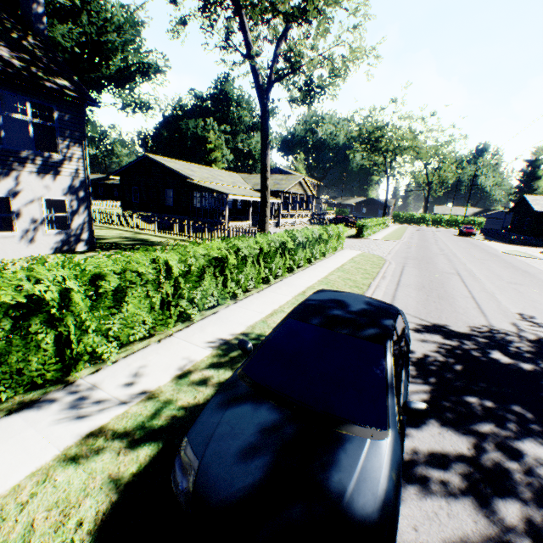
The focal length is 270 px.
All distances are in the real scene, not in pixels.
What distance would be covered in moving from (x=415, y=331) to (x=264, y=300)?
14.0ft

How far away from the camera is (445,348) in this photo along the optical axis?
6410 mm

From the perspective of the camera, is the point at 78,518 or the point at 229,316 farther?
the point at 229,316

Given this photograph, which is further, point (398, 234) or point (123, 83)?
point (123, 83)

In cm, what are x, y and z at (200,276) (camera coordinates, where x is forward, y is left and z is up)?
(675, 176, -12)

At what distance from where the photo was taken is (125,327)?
5.09 metres

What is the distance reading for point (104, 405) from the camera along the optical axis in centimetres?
381

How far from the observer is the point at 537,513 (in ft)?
9.57

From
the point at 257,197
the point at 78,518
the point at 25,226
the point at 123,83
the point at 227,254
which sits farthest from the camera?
the point at 123,83

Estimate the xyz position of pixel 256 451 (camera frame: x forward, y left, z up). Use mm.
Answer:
(2264, 124, -1503)

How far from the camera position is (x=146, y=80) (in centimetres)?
4550

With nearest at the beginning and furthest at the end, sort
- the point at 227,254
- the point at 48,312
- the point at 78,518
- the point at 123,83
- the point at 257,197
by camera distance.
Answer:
the point at 78,518 → the point at 48,312 → the point at 227,254 → the point at 257,197 → the point at 123,83

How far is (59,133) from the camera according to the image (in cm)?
1196

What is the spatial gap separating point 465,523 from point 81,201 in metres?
16.5

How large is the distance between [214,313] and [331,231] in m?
11.0

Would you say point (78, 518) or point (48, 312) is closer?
point (78, 518)

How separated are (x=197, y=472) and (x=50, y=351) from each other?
3145 millimetres

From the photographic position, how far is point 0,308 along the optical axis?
3.34 metres

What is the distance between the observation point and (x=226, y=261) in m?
7.56

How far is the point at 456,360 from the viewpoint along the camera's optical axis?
19.4ft

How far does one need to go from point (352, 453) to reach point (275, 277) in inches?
361

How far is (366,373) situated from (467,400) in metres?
3.12

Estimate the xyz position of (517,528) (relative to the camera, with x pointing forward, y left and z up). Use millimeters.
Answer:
(2768, -2504, -2616)
